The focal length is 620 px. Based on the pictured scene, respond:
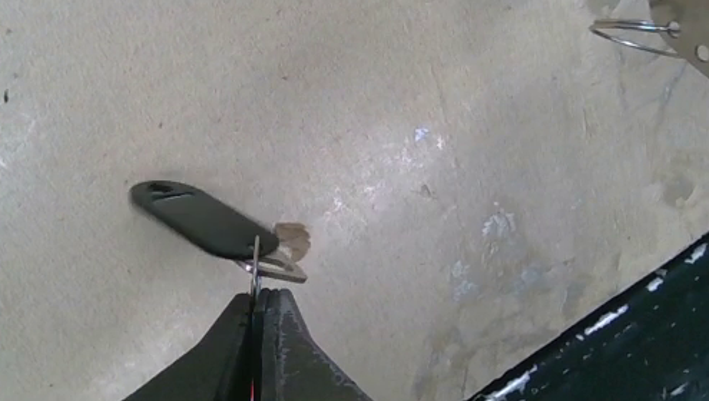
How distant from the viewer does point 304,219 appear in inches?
7.80

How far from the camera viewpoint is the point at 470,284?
8.74 inches

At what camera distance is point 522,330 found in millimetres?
233

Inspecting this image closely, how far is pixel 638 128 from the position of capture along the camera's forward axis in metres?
0.231

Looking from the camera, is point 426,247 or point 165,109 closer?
point 165,109

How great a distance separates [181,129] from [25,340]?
80 mm

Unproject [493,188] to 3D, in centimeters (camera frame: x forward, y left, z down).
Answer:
(21.7, -4.7, -0.4)

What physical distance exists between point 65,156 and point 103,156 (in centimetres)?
1.1

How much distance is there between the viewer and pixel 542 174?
0.730 feet

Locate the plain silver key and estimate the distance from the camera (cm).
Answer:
(288, 264), 19.8 cm

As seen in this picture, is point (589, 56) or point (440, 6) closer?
point (440, 6)

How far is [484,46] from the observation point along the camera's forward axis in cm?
20.6

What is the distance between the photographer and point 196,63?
0.585ft

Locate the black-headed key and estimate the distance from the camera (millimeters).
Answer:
(199,218), 180 millimeters

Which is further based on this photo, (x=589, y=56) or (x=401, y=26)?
(x=589, y=56)

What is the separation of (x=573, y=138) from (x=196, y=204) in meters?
0.133

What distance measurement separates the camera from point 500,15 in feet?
0.675

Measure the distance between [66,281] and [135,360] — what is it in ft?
0.110

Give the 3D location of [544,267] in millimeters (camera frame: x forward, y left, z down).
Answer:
(230, -68, 24)
